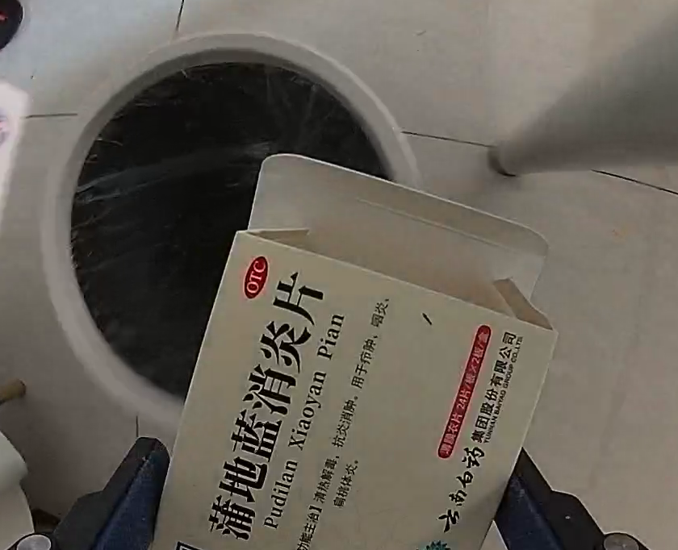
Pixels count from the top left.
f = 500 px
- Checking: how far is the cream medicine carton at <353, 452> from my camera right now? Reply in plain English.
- 9.6 centimeters or so.
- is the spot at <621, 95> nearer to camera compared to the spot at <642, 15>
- Yes
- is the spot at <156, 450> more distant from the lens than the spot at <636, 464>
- No
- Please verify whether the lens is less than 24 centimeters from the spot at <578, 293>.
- No
